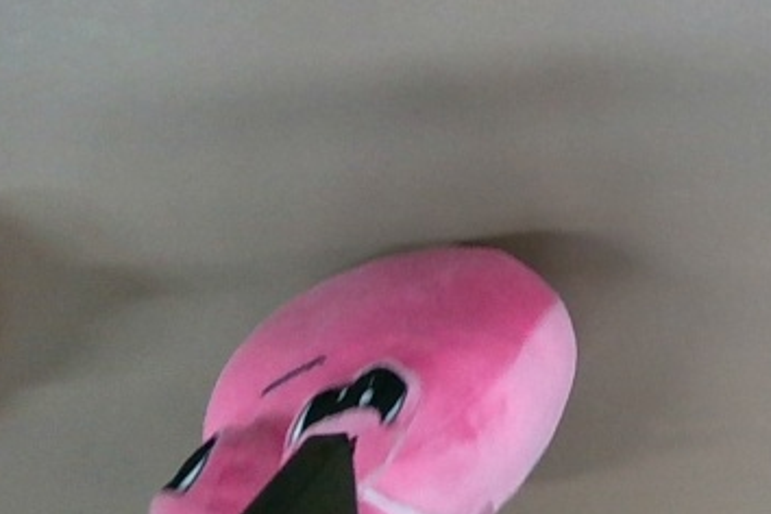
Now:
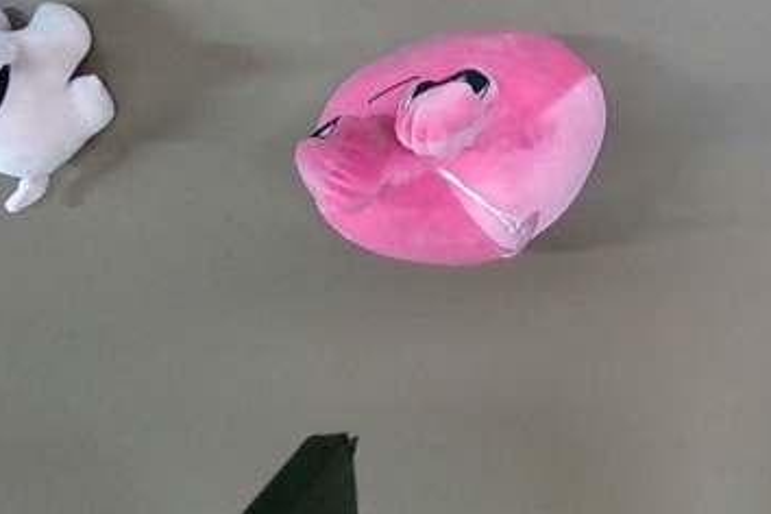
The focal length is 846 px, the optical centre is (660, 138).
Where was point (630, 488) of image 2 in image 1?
out of view
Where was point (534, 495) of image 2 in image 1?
out of view
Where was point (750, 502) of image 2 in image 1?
out of view
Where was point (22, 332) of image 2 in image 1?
out of view
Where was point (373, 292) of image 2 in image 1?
out of view
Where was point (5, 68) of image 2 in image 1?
out of view
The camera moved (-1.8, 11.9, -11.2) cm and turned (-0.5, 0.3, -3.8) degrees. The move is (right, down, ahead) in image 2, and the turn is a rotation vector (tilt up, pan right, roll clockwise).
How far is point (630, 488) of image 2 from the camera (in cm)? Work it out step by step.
Same point in image 1: out of view, so can't triangulate
Estimated depth ≈ 67.1 cm
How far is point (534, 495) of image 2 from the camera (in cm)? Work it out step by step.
Same point in image 1: out of view, so can't triangulate
Estimated depth ≈ 67.3 cm
